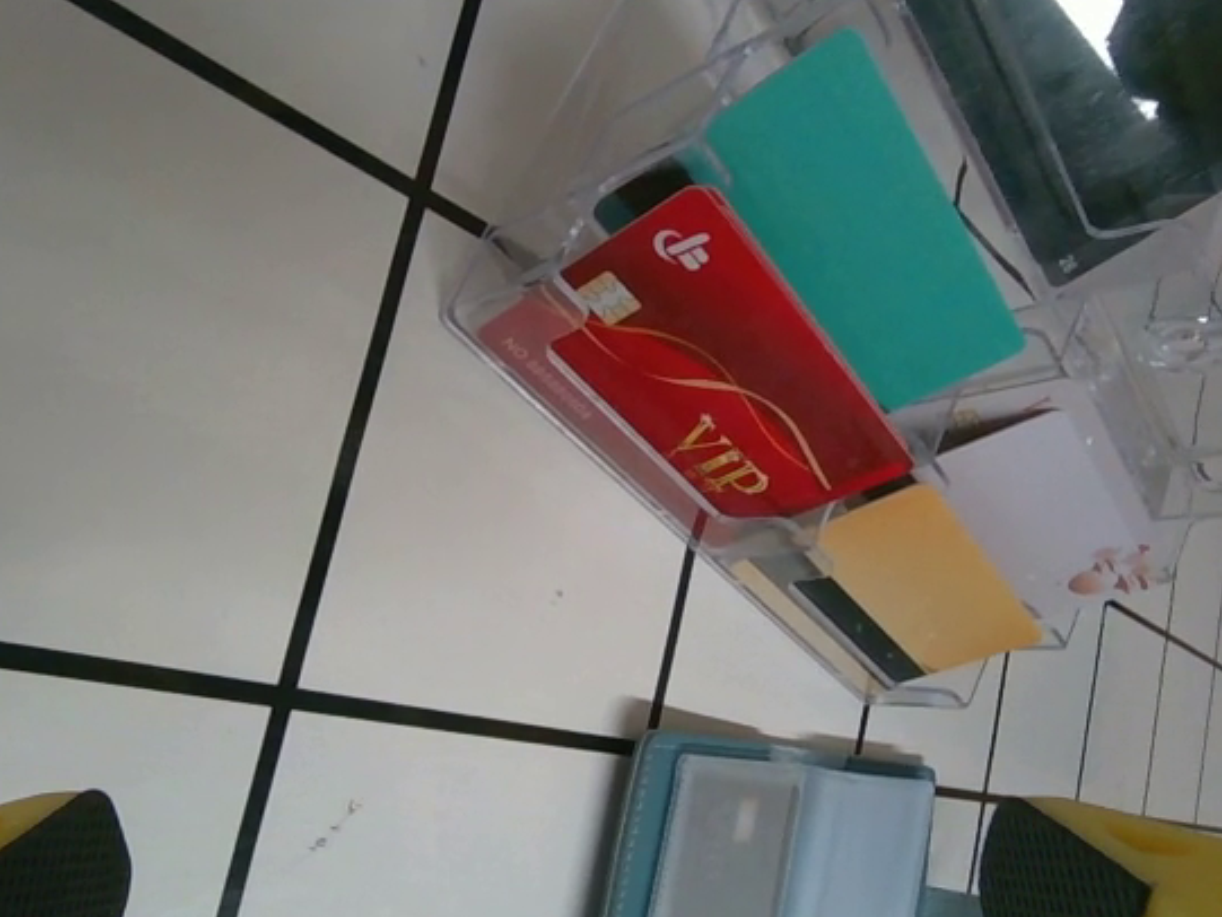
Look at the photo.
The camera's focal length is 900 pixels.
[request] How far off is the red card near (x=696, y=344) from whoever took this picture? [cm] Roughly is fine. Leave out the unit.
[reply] 18
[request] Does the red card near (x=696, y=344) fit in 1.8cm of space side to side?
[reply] no
